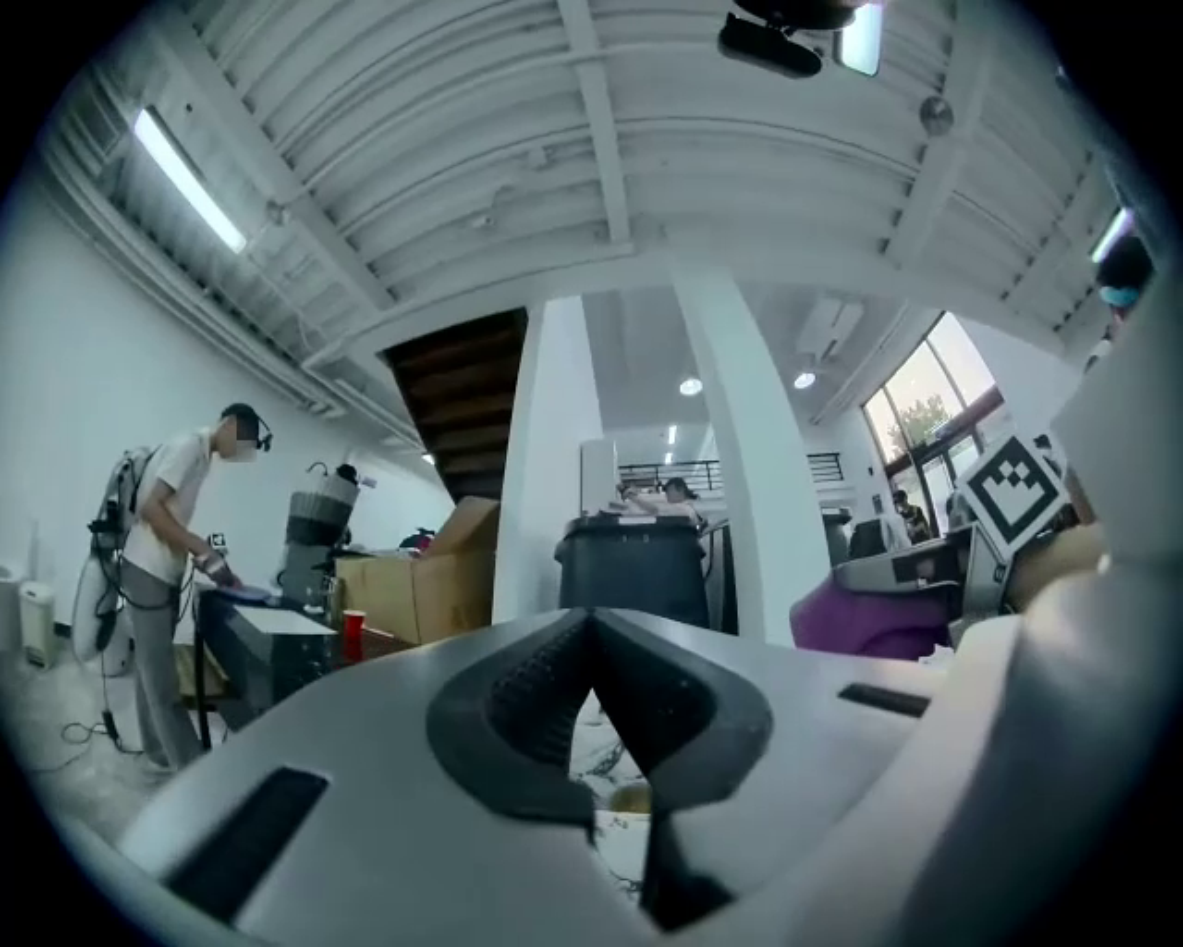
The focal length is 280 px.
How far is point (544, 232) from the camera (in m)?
1.395
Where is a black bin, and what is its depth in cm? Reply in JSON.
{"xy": [647, 566], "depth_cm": 95.2}
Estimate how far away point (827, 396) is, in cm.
328.6
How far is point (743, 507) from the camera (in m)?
0.769
